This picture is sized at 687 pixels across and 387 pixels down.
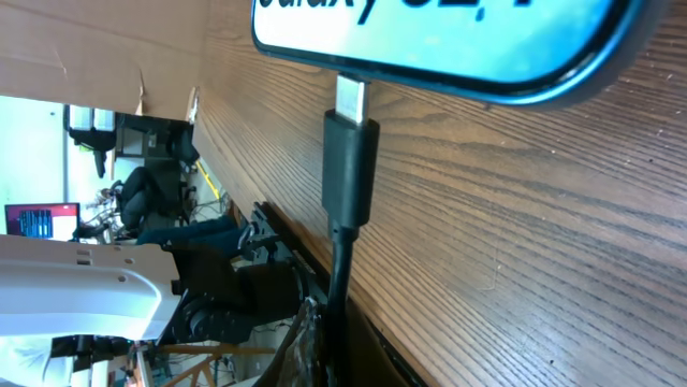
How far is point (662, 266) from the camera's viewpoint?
0.565ft

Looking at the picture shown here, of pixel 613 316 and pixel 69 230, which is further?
pixel 69 230

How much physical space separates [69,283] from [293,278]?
0.19 meters

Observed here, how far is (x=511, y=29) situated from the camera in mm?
38

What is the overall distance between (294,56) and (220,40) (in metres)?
0.68

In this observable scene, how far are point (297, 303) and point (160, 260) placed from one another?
144 millimetres

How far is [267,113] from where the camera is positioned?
503 millimetres

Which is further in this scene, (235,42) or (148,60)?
(148,60)

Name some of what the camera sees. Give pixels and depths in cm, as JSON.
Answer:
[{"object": "connector", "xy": [351, 161], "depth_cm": 7.7}]

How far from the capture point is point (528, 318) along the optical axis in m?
0.22

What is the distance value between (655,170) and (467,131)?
0.11 meters

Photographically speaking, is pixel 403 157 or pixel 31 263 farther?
pixel 403 157

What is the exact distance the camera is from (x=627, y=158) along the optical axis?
18.3cm

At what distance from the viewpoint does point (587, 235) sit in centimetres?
19.7

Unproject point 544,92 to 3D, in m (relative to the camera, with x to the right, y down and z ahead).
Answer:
(0.022, -0.010, 0.037)

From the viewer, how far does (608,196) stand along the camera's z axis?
18.9cm

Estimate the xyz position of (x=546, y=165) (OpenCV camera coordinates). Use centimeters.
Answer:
(12.7, -1.7, 21.4)

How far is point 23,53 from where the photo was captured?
0.57 meters
